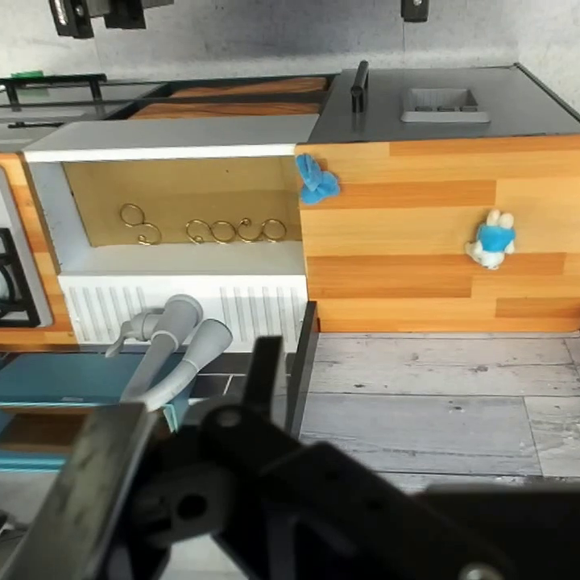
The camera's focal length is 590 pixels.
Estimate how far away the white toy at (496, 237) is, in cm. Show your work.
Physical size: about 6.5 cm
Edges: (478, 263), (512, 217)
Apparent size = sqrt((512 - 478)^2 + (263 - 217)^2) = 57 px
Distance = focal length * physical size / apparent size = 590 * 6.5 / 57 = 67.3 cm
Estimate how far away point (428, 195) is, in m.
0.669
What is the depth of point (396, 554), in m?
0.072
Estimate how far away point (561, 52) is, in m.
1.119
